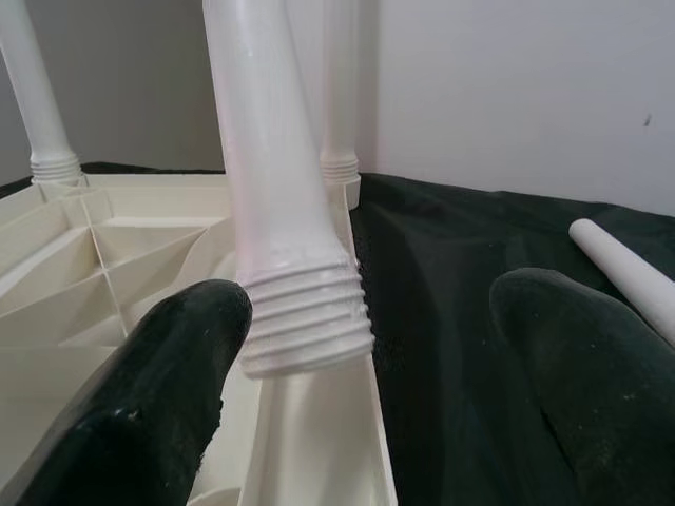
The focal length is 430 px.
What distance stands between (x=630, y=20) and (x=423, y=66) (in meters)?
0.186

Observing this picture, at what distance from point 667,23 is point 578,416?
1.458 feet

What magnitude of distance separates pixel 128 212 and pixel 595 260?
45.7 cm

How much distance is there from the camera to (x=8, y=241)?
362mm

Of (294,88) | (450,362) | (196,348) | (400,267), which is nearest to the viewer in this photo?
(196,348)

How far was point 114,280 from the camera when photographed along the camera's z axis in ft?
0.990

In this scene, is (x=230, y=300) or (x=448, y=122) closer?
(x=230, y=300)

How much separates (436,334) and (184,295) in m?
0.234

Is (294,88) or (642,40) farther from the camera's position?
(642,40)

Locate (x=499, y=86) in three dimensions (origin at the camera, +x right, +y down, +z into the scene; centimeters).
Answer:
(16.7, -16.5, 43.6)

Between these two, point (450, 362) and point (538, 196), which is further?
point (538, 196)

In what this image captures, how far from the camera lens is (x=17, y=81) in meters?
0.443

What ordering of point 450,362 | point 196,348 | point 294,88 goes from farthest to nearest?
point 450,362
point 294,88
point 196,348

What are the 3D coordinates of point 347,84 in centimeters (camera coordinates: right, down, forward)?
(1.1, -18.2, 47.6)

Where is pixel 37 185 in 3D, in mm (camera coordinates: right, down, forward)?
(-322, -67, 454)

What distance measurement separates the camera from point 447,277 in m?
0.358

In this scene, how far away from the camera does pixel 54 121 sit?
19.01 inches

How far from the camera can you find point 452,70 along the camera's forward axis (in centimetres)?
44.8

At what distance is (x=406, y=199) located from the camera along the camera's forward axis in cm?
48.5

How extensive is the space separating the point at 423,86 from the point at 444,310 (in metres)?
0.268

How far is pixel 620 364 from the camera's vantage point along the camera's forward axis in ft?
0.209

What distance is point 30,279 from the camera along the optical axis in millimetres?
298

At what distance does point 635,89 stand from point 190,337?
467 millimetres
